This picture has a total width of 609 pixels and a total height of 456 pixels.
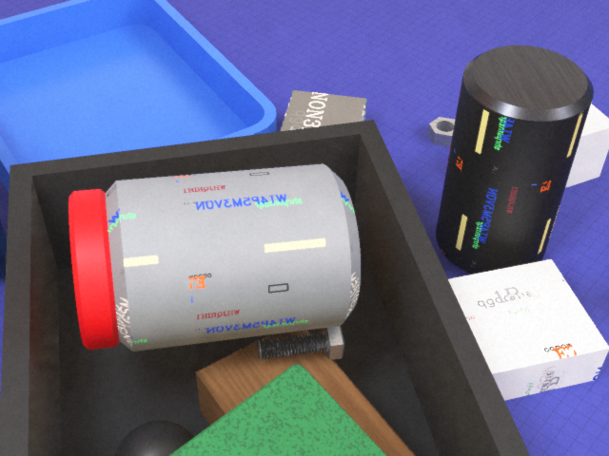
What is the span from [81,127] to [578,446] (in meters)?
0.38

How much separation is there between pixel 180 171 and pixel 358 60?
9.76 inches

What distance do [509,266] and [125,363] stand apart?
220 mm

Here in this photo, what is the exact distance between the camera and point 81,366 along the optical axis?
440 mm

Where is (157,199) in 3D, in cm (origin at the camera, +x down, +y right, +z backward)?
(-1.2, -6.0, -34.5)

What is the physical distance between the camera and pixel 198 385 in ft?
1.32

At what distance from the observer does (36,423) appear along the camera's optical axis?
35.0cm

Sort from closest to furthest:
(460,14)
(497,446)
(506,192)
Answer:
(497,446), (506,192), (460,14)

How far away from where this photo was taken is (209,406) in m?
0.40

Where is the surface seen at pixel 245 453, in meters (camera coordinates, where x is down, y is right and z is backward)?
(0.086, -0.022, -0.319)

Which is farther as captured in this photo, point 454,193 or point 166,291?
point 454,193

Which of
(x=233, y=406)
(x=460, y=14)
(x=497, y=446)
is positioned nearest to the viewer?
(x=497, y=446)

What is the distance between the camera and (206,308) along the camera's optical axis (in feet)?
1.13

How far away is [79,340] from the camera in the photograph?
452mm

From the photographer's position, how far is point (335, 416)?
342 mm

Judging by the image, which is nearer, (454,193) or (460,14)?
(454,193)

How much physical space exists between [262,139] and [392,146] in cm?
14.4

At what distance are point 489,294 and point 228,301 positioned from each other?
0.538ft

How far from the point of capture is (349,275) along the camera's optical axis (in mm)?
353

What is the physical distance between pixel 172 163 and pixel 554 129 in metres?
0.20

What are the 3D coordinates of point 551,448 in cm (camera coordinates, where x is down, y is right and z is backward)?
(10.9, 12.1, -41.2)

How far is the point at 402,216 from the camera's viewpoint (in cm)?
42.1
